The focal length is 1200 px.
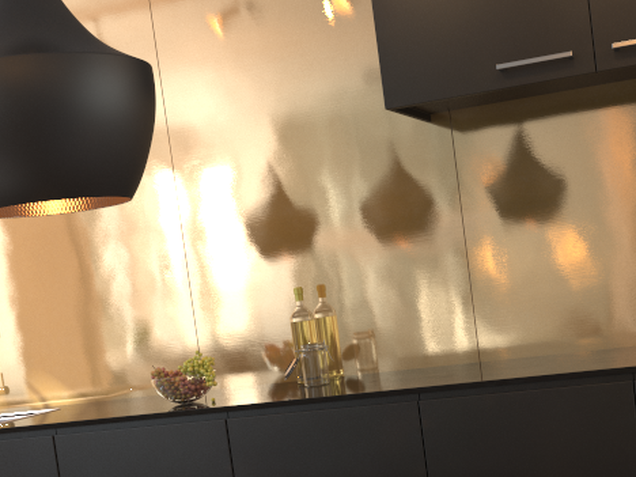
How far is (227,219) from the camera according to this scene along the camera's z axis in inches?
177

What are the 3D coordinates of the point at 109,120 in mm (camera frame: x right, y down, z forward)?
(-345, -193, 2062)

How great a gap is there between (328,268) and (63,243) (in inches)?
43.1

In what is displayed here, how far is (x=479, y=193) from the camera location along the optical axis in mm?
4145

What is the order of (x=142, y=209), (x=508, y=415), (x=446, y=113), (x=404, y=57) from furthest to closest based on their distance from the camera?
(x=142, y=209)
(x=446, y=113)
(x=404, y=57)
(x=508, y=415)

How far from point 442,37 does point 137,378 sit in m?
1.82

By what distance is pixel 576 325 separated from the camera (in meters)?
4.02

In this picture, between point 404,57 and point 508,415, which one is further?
point 404,57

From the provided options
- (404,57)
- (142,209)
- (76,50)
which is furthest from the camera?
(142,209)

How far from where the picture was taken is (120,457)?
386 centimetres

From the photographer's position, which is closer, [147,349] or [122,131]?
[122,131]

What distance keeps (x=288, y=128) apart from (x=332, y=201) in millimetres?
308

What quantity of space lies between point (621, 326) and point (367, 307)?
901 mm

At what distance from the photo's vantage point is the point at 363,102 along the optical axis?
4.30 metres

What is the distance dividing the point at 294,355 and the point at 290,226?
47 cm

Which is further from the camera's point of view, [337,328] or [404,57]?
[337,328]

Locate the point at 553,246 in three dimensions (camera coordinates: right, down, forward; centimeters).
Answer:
(80, 3, 405)

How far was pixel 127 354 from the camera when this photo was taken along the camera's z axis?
4.64 metres

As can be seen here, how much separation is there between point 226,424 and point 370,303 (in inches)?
32.1

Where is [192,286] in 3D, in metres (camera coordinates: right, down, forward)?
(-0.47, 0.18, 4.54)

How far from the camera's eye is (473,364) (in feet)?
13.3

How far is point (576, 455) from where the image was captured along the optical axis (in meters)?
3.33

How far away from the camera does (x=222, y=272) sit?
4496mm
